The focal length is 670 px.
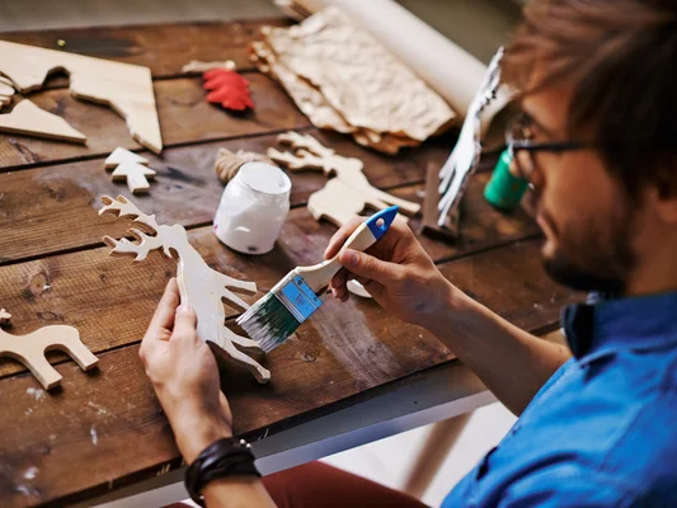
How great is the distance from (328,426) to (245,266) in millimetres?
299

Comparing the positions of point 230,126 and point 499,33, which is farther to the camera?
point 499,33

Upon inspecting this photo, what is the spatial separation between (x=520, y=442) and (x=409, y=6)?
120 inches

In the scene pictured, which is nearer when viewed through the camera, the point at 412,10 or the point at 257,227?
the point at 257,227

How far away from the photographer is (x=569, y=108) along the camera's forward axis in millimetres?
655

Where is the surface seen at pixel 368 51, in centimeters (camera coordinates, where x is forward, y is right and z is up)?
(172, 8, 52)

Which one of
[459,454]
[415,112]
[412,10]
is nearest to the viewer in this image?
[415,112]

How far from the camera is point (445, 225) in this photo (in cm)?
137

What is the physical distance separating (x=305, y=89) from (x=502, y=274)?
25.1 inches

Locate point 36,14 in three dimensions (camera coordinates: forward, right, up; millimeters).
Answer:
(2006, -905, 717)

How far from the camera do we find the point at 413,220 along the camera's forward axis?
1384 millimetres

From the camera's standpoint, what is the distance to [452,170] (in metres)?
1.44

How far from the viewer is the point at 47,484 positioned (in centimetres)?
74

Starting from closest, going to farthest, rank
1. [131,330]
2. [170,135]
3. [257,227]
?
[131,330], [257,227], [170,135]

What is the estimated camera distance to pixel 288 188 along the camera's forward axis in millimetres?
1127

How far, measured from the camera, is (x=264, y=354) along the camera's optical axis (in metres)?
0.99

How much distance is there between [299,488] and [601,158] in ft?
2.53

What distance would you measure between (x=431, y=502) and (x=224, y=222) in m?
1.24

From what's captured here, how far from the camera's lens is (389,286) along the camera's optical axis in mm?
1047

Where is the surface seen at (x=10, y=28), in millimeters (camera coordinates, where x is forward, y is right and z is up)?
(1897, -928, 638)

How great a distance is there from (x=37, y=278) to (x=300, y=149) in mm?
636

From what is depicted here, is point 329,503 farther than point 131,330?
Yes

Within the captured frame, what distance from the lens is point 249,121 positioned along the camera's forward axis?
1.46 m
